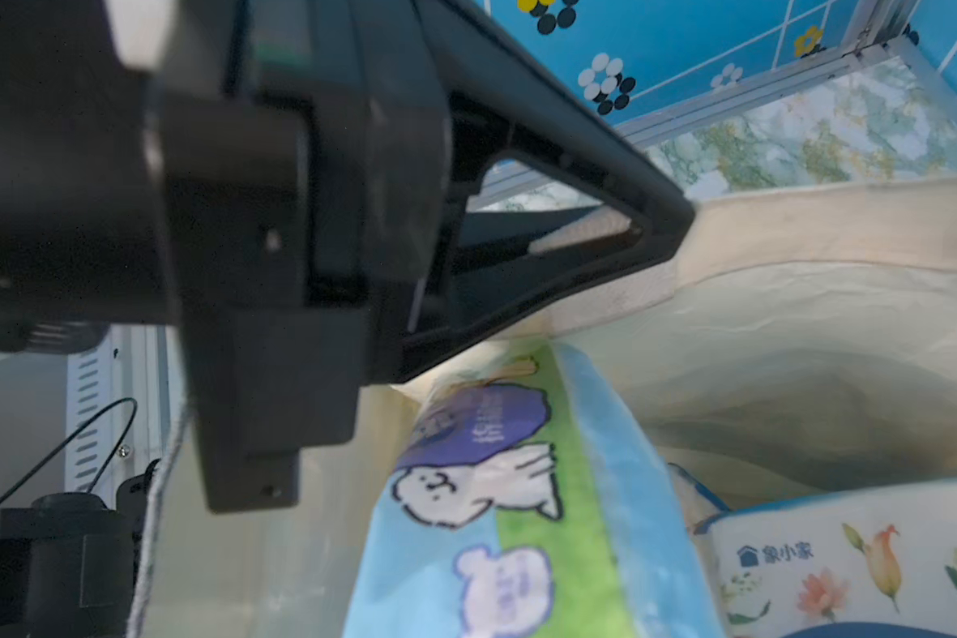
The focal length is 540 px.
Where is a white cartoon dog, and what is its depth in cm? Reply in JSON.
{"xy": [525, 614], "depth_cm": 6.4}
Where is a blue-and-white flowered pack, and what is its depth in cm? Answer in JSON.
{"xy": [945, 614], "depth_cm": 16.6}
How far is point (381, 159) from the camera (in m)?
0.062
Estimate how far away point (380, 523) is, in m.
0.086
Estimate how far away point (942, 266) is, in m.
0.148
